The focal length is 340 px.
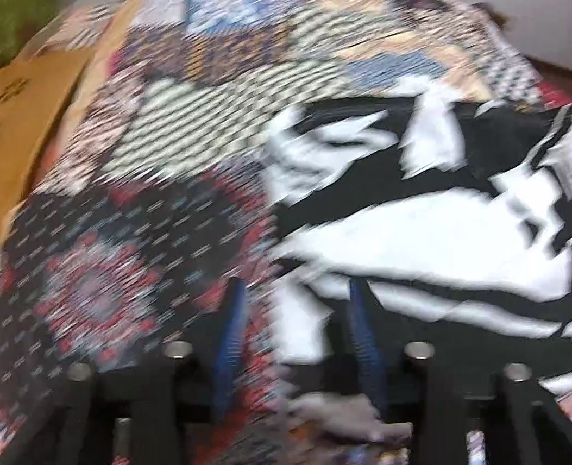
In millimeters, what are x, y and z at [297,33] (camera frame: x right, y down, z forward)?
(15, -296, 436)

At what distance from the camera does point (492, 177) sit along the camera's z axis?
237 mm

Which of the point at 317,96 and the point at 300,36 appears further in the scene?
the point at 300,36

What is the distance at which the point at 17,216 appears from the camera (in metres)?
0.24

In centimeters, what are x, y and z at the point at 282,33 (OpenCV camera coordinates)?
(-0.8, -29.8, 43.9)

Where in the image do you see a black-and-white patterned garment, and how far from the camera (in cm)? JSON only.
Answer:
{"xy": [433, 222], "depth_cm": 20.9}

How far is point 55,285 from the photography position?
0.21 m

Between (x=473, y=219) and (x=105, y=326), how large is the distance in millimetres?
276

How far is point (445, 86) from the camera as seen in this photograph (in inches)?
12.66

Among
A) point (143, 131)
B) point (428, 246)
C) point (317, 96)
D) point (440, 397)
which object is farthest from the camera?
point (143, 131)

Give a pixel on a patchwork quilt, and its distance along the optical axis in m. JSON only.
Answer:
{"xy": [167, 156], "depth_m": 0.328}

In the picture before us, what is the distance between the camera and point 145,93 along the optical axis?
391mm

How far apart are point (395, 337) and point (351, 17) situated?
0.56 meters

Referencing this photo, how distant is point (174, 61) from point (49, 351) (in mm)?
405

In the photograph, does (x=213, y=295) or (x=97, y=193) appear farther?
(x=97, y=193)

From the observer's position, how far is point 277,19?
45.0 cm

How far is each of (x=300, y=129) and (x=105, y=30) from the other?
21.44 inches

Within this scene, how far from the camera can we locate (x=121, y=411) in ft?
0.23

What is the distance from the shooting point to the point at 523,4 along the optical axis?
1.10m
